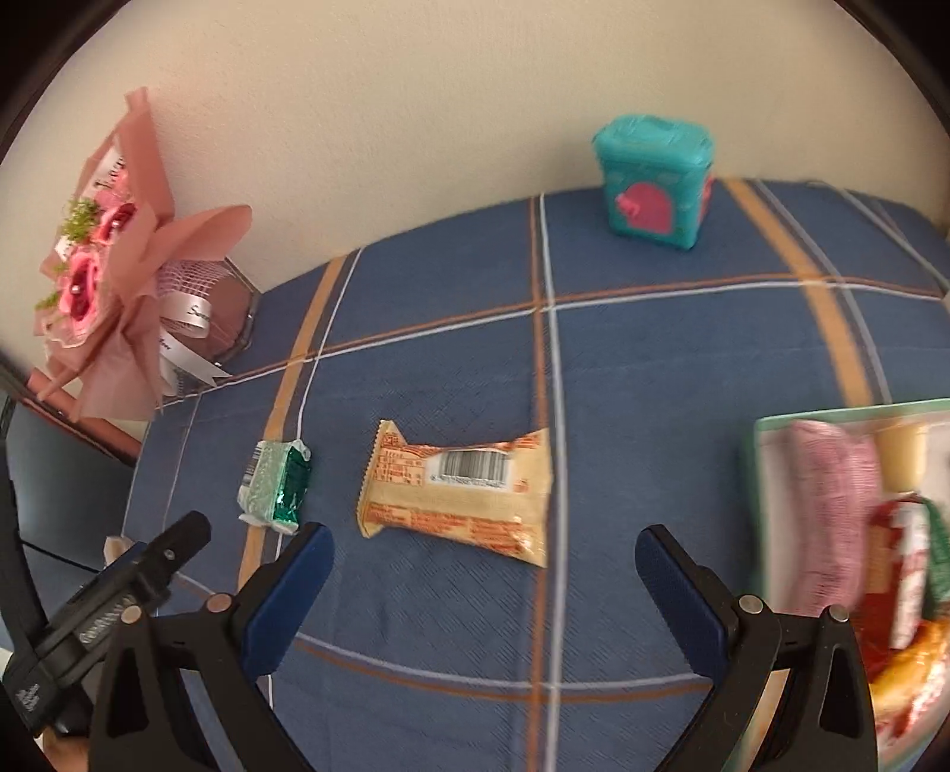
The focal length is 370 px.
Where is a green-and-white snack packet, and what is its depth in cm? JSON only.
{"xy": [274, 480], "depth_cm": 22.0}
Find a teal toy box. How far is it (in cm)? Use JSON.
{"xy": [653, 185], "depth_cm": 18.6}
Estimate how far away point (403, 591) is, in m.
0.185
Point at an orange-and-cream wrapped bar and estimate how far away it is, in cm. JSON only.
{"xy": [461, 490], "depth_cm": 16.5}
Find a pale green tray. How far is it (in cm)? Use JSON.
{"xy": [756, 475], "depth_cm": 13.0}
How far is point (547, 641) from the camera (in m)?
0.151
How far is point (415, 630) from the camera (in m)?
0.173
